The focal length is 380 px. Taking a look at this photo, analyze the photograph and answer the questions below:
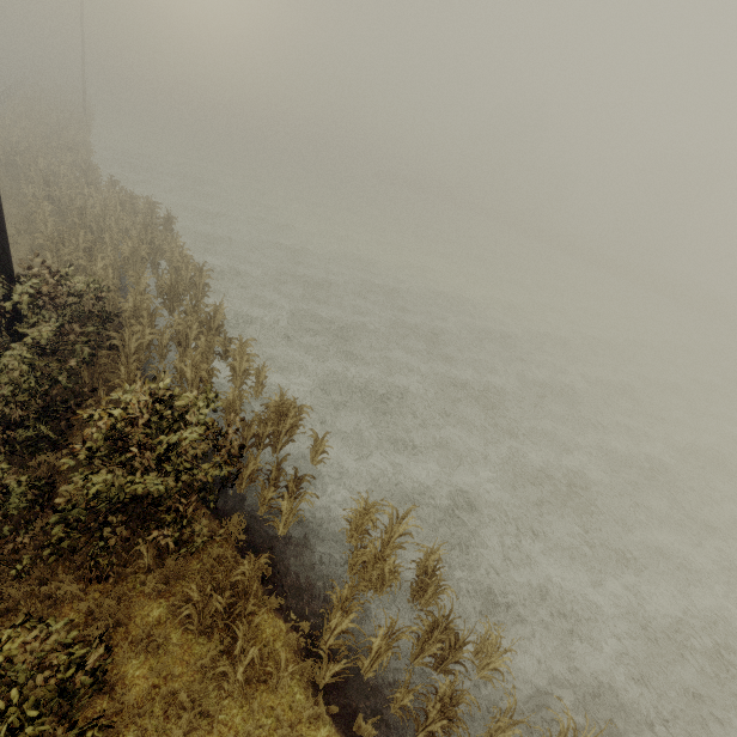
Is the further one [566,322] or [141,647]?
[566,322]

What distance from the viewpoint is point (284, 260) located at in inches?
925

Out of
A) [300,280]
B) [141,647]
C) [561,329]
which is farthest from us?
[561,329]

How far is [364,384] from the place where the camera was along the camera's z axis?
15.0 m

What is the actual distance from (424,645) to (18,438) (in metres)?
9.22

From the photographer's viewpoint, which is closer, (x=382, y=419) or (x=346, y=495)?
(x=346, y=495)

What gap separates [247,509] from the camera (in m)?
9.23

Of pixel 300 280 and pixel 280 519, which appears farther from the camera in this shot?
pixel 300 280

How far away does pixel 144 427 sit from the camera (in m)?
7.06

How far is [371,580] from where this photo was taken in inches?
304

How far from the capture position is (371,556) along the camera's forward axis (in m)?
7.76

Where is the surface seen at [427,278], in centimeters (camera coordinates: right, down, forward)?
(447, -682, 2871)

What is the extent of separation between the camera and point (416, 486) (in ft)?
37.4

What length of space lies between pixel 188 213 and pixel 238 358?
19.1 m

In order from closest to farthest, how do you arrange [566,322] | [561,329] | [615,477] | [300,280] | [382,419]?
1. [382,419]
2. [615,477]
3. [300,280]
4. [561,329]
5. [566,322]

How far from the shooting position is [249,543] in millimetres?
8538

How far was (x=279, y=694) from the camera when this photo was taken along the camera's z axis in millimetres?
6561

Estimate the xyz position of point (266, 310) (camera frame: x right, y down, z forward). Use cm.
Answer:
(-472, -269, 1768)
